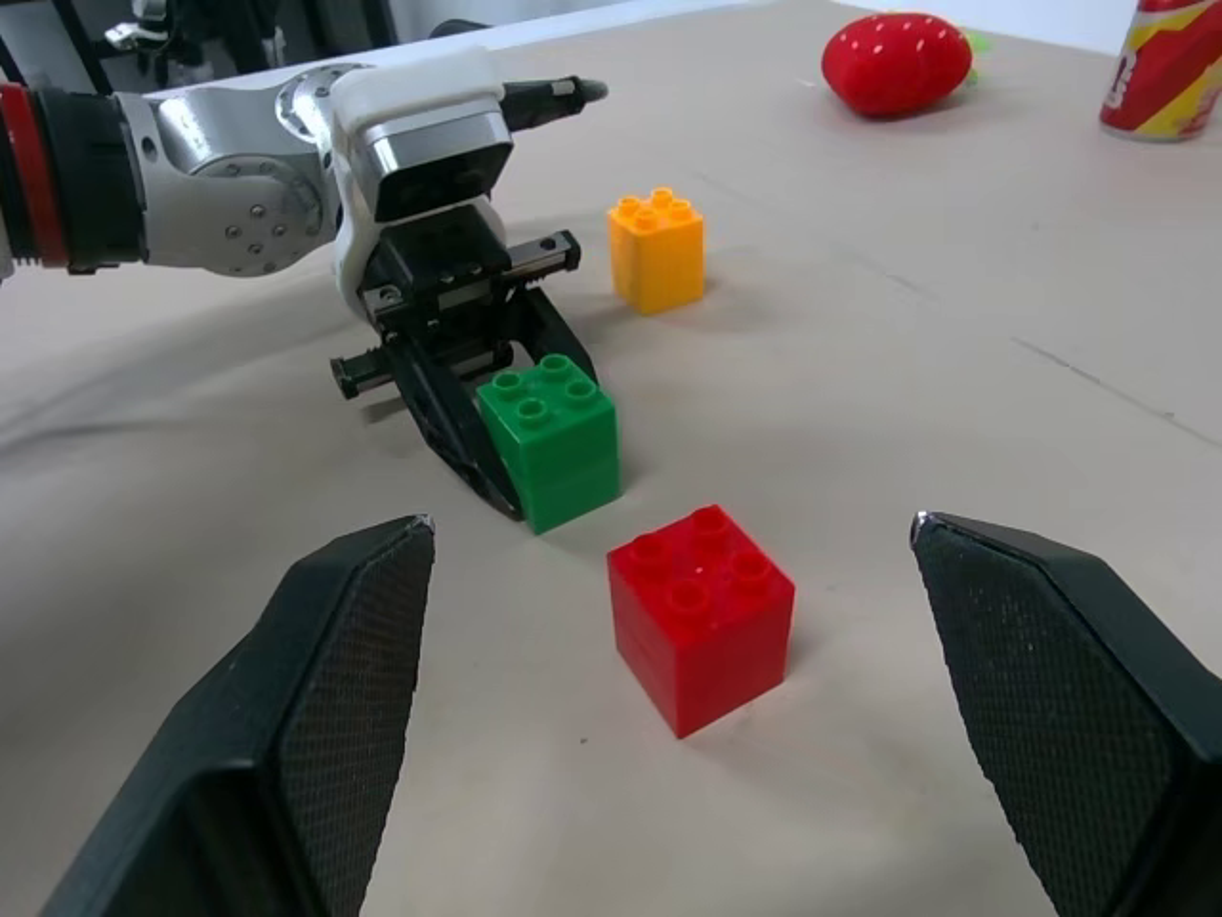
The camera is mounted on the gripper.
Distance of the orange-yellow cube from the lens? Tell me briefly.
It's about 12.1 inches away.

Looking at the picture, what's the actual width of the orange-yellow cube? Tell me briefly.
Approximately 1.6 inches.

